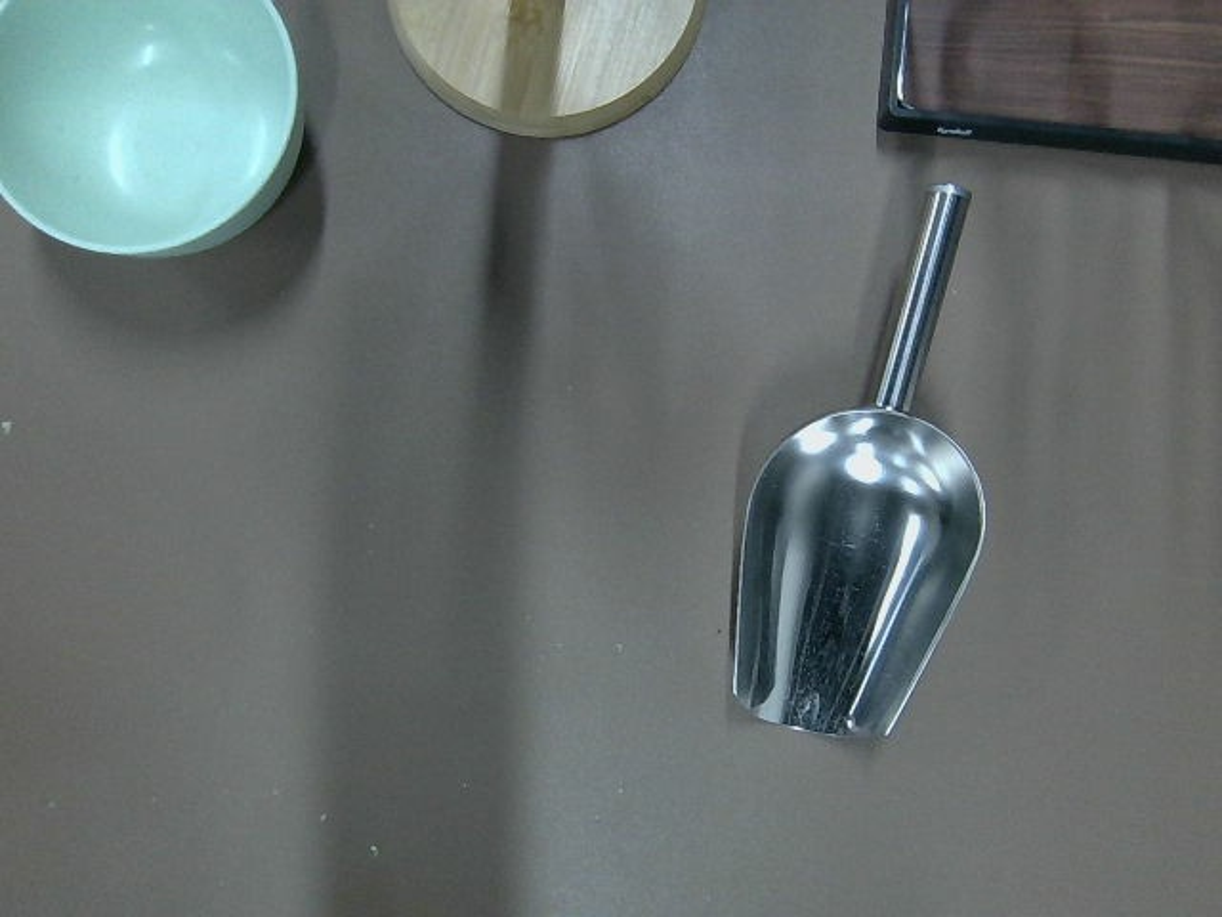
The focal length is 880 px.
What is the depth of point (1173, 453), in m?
0.407
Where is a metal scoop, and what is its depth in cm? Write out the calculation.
Location: (863, 535)
Endpoints: (805, 426), (985, 511)
Size in pixels = sqrt((985 - 805)^2 + (511 - 426)^2) = 199 px
Physical size ≈ 8.2 cm
Distance = focal length * physical size / size in pixels = 880 * 8.2 / 199 = 36.3 cm
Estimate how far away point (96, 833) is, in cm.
39.6
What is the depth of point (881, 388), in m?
0.371
